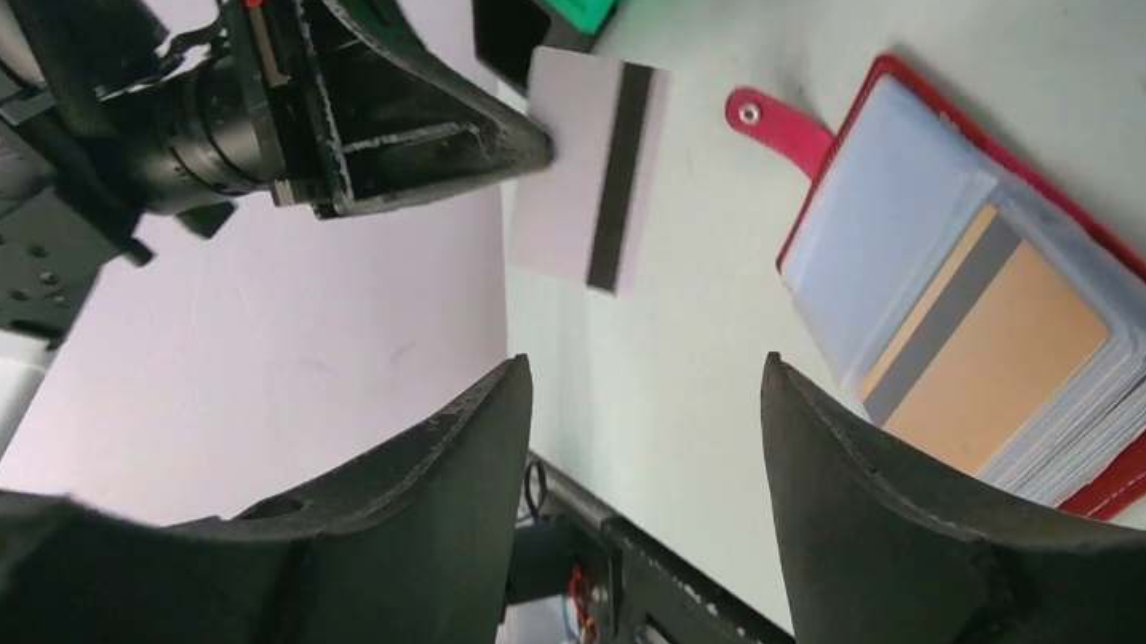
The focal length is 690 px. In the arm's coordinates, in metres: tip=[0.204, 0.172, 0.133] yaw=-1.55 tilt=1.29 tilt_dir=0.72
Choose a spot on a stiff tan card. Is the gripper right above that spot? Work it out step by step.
Stiff tan card: at (1001, 333)
Going straight down, the gripper lands at: (994, 351)
Error right in the picture ≈ 0.002 m
Error up in the picture ≈ 0.005 m
Picture right, in the arm's axes = (cos(yaw), sin(yaw)) = (cos(-1.55), sin(-1.55)) = (0.021, -1.000)
Picture up, in the arm's axes = (-sin(yaw), cos(yaw)) = (1.000, 0.021)
Move = error right × picture right + error up × picture up = 0.002 × (0.021, -1.000) + 0.005 × (1.000, 0.021) = (0.005, -0.002) m
New position = tip + move = (0.204, 0.172) + (0.005, -0.002) = (0.209, 0.170) m
Distance to move = √(0.005² + (-0.002)²) = 0.005 m
Lined up (within 0.02 m)? 0.005 < 0.02, so yes
